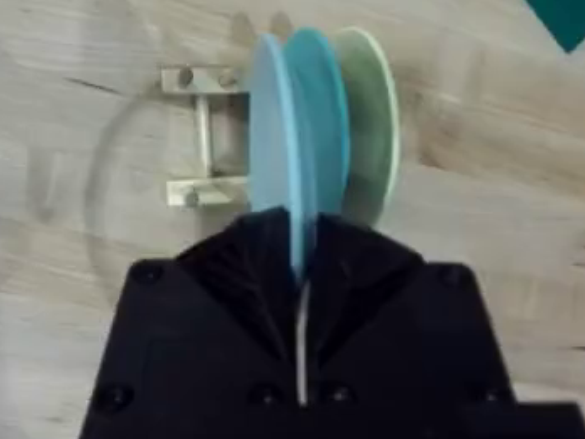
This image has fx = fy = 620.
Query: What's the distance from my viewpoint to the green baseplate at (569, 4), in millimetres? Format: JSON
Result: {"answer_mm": 422}
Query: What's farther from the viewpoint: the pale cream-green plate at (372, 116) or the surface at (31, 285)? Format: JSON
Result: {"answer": "surface at (31, 285)"}
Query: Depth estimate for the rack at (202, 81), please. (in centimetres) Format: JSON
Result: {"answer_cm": 37.0}
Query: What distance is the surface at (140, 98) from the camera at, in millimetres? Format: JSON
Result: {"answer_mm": 380}
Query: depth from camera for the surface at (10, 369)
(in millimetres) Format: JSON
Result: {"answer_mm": 388}
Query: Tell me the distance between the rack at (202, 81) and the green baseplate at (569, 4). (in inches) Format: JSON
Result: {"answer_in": 10.3}
